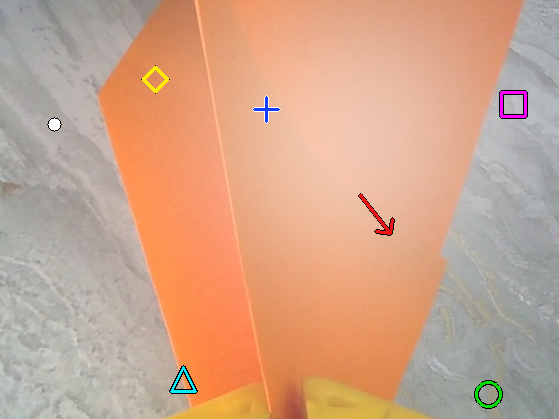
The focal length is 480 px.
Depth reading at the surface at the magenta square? approximately 5.5 in
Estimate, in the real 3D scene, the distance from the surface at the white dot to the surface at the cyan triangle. approximately 2.8 in
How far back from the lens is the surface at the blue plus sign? approximately 4.8 in
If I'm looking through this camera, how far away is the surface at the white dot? approximately 4.8 in
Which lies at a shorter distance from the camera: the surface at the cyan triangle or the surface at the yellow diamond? the surface at the cyan triangle
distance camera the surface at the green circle approximately 4.4 in
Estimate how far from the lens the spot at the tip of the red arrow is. approximately 4.7 in
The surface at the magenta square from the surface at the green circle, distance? approximately 3.2 in
